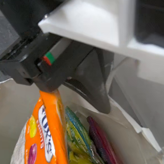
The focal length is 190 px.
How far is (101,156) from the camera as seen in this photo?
0.248 metres

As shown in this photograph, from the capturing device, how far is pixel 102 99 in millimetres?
166

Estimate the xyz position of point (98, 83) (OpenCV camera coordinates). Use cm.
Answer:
(1.3, 0.3, 15.5)

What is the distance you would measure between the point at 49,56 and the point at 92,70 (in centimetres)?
3.9

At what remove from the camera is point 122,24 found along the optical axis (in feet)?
0.268

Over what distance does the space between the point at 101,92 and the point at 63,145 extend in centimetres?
6.5

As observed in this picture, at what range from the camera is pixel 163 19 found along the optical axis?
73mm

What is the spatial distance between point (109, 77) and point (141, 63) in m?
0.075

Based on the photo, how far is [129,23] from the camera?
0.081 metres

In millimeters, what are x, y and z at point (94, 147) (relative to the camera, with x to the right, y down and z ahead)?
(16, 86, 251)

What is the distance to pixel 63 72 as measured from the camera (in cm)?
12.6

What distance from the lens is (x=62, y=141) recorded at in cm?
11.2

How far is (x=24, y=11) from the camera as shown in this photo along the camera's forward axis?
123mm

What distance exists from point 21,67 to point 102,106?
85mm

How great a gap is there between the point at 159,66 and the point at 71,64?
0.061 meters

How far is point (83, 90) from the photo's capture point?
15.7 centimetres

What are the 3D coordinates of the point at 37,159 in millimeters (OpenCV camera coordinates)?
(-30, 48, 120)
